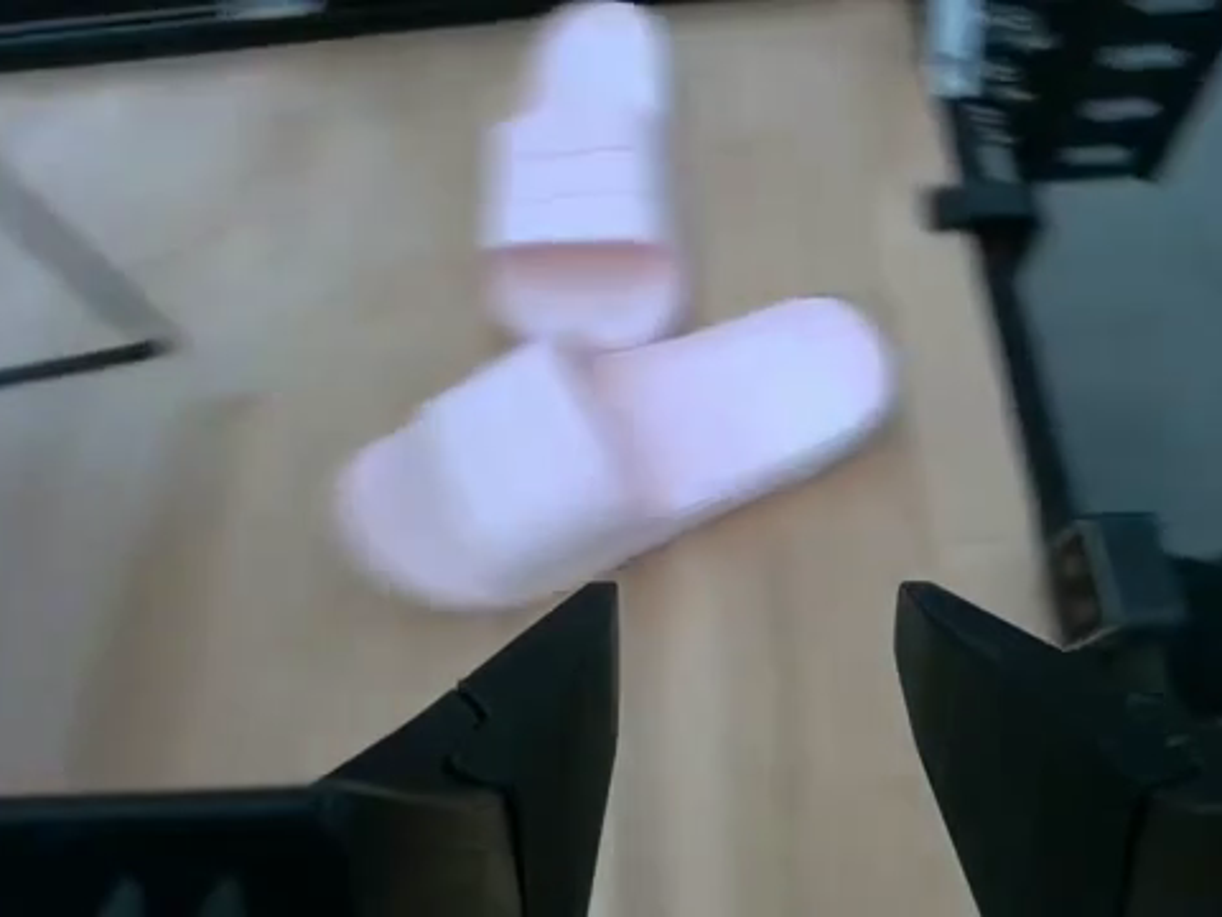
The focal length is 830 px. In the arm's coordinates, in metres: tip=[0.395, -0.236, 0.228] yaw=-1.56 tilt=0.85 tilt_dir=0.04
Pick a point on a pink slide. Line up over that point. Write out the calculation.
Pink slide: pixel (581, 454)
Spot straight below the gripper: (731, 809)
Gap right in the picture: about -0.057 m
Gap up in the picture: about 0.124 m
Picture right, in the arm's axes = (cos(yaw), sin(yaw)) = (cos(-1.56), sin(-1.56)) = (0.011, -1.000)
Picture up, in the arm's axes = (-sin(yaw), cos(yaw)) = (1.000, 0.011)
Move = gap right * picture right + gap up * picture up = -0.057 * (0.011, -1.000) + 0.124 * (1.000, 0.011) = (0.123, 0.058) m
Target = tip + move = (0.395, -0.236) + (0.123, 0.058) = (0.518, -0.178) m
Length of the move = sqrt(0.123^2 + 0.058^2) = 0.136 m
Lined up to begin with (within 0.02 m)? 0.136 >= 0.02, so no
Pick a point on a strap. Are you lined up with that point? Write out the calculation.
Strap: pixel (576, 161)
Spot straight below the gripper: (731, 809)
Gap right in the picture: about -0.073 m
Gap up in the picture: about 0.311 m
Picture right, in the arm's axes = (cos(yaw), sin(yaw)) = (cos(-1.56), sin(-1.56)) = (0.011, -1.000)
Picture up, in the arm's axes = (-sin(yaw), cos(yaw)) = (1.000, 0.011)
Move = gap right * picture right + gap up * picture up = -0.073 * (0.011, -1.000) + 0.311 * (1.000, 0.011) = (0.310, 0.076) m
Target = tip + move = (0.395, -0.236) + (0.310, 0.076) = (0.705, -0.160) m
Length of the move = sqrt(0.310^2 + 0.076^2) = 0.319 m
Lined up (within 0.02 m)? 0.319 >= 0.02, so no
